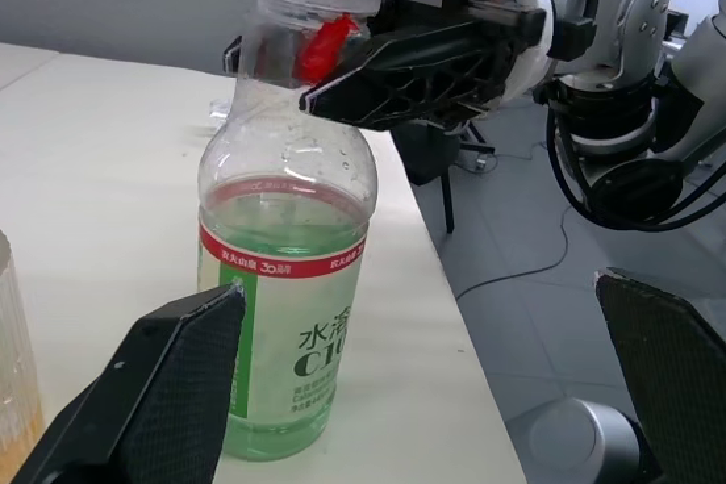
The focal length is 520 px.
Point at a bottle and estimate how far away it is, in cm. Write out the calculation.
Location: (287, 176)
Opposite edges: (200, 192), (374, 197)
Span in pixels = √((374 − 200)² + (197 − 192)²) = 174 px
Physical span ≈ 5.8 cm
Distance from the camera = focal length × physical span ÷ span in pixels = 520 × 5.8 ÷ 174 = 17.3 cm
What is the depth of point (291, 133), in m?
0.158
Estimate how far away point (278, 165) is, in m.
0.157
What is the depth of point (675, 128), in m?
0.318
